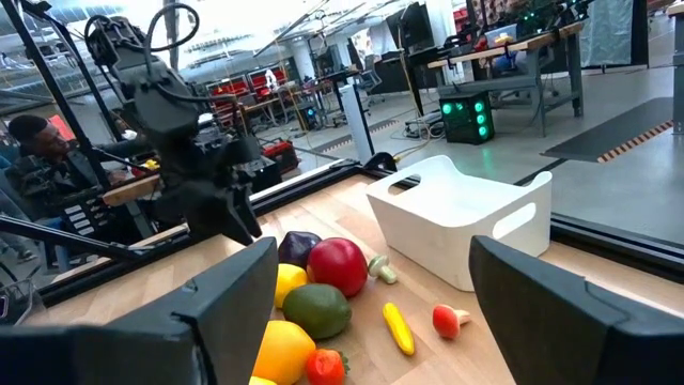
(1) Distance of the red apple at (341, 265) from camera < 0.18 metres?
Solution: no
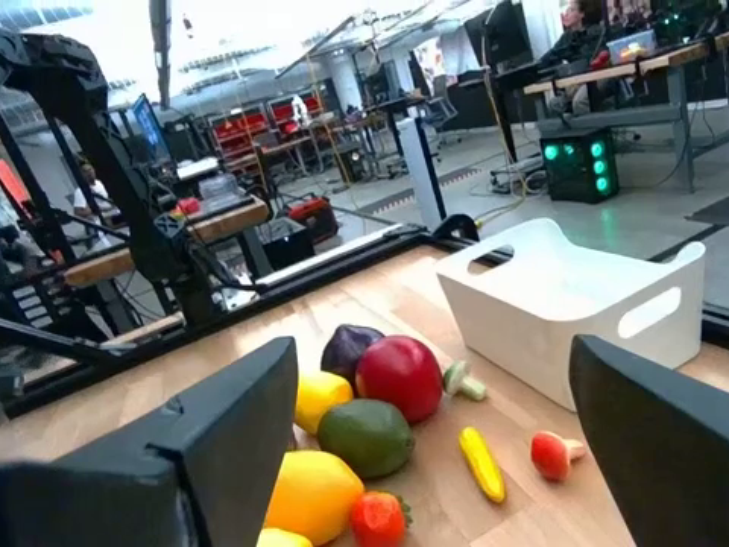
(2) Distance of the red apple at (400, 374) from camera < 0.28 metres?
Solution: no
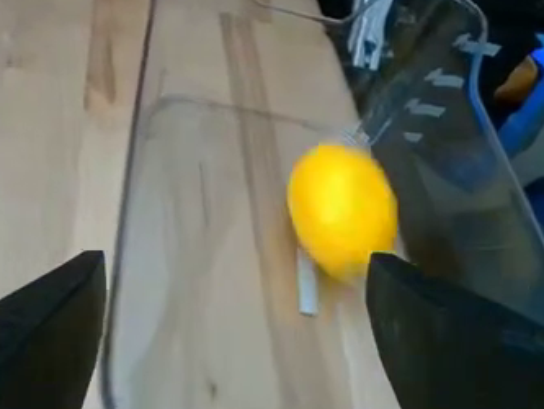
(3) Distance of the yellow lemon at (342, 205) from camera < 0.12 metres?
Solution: no
